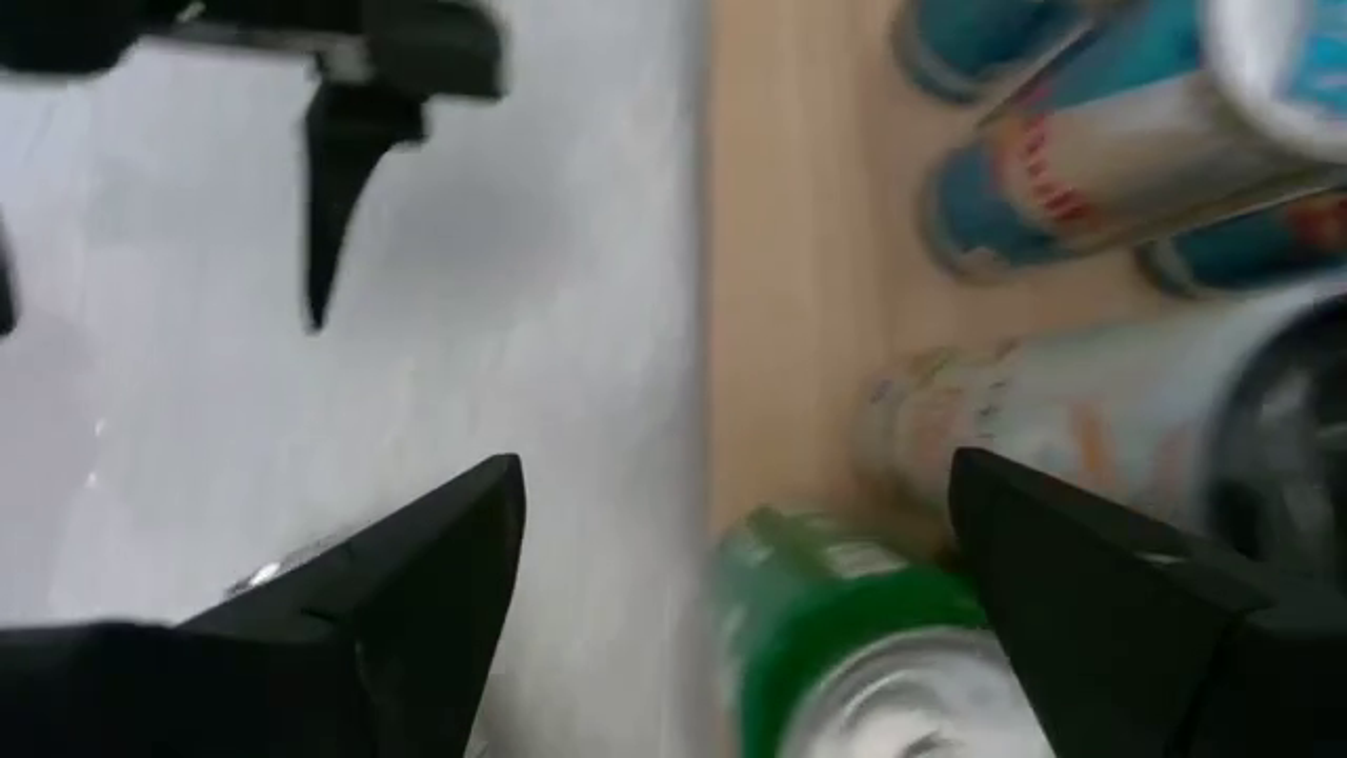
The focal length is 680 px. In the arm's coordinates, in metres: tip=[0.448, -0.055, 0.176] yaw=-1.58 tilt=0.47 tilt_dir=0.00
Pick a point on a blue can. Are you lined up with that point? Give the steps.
Blue can: pixel (1278, 243)
Where the gripper would land: (703, 474)
Error right in the picture ≈ 0.159 m
Error up in the picture ≈ 0.067 m
Picture right, in the arm's axes = (cos(yaw), sin(yaw)) = (cos(-1.58), sin(-1.58)) = (-0.009, -1.000)
Picture up, in the arm's axes = (-sin(yaw), cos(yaw)) = (1.000, -0.009)
Move = error right × picture right + error up × picture up = 0.159 × (-0.009, -1.000) + 0.067 × (1.000, -0.009) = (0.066, -0.160) m
Goal = tip + move = (0.448, -0.055) + (0.066, -0.160) = (0.514, -0.215) m
Length of the move = √(0.066² + (-0.160)²) = 0.173 m
Lined up (within 0.02 m)? 0.173 ≥ 0.02, so no
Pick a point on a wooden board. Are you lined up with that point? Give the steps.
Wooden board: pixel (834, 297)
Where the gripper would land: (703, 474)
Error right in the picture ≈ 0.045 m
Error up in the picture ≈ 0.062 m
Picture right, in the arm's axes = (cos(yaw), sin(yaw)) = (cos(-1.58), sin(-1.58)) = (-0.009, -1.000)
Picture up, in the arm's axes = (-sin(yaw), cos(yaw)) = (1.000, -0.009)
Move = error right × picture right + error up × picture up = 0.045 × (-0.009, -1.000) + 0.062 × (1.000, -0.009) = (0.062, -0.046) m
Goal = tip + move = (0.448, -0.055) + (0.062, -0.046) = (0.510, -0.101) m
Length of the move = √(0.062² + (-0.046)²) = 0.077 m
Lined up (within 0.02 m)? 0.077 ≥ 0.02, so no
